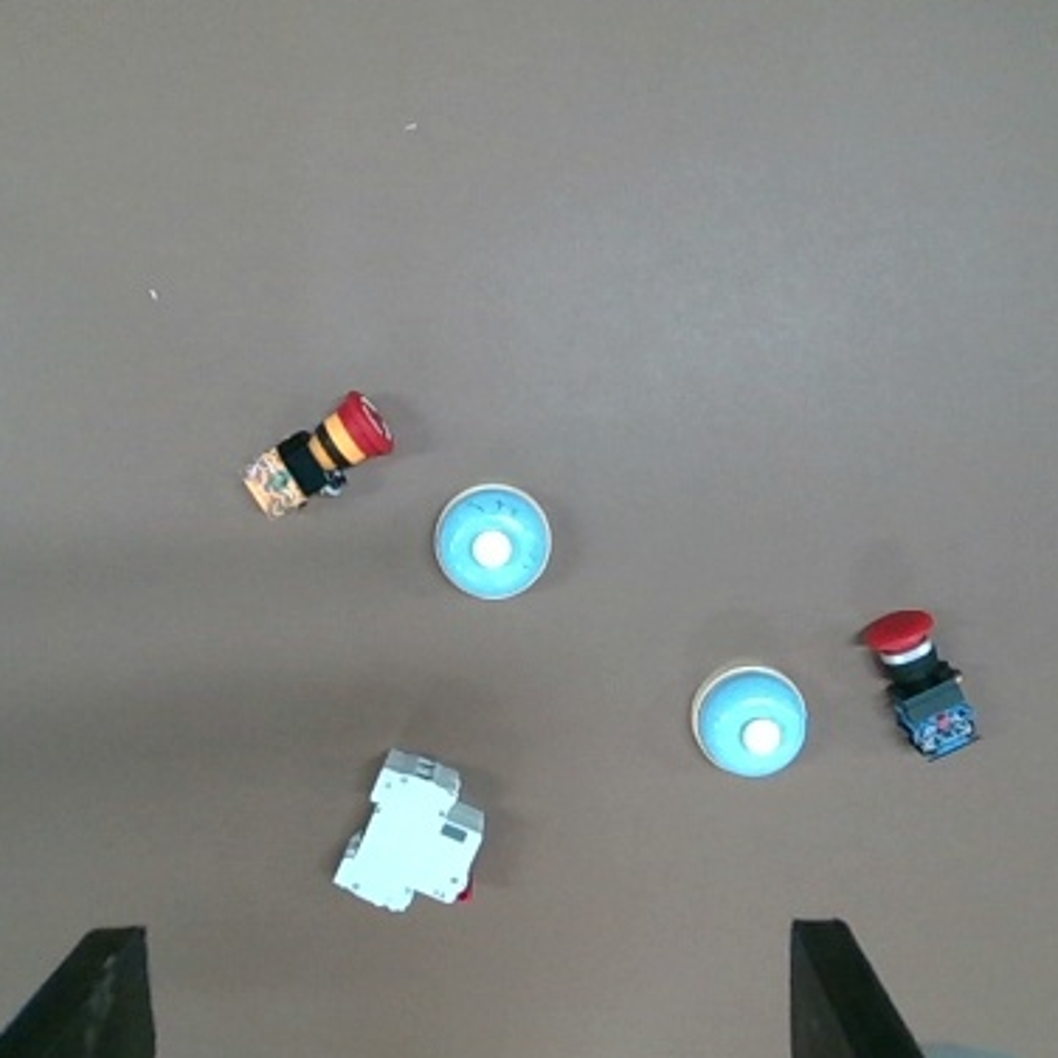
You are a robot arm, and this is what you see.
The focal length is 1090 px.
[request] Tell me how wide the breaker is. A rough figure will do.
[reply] 6 cm.
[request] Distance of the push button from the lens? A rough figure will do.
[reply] 60 cm.
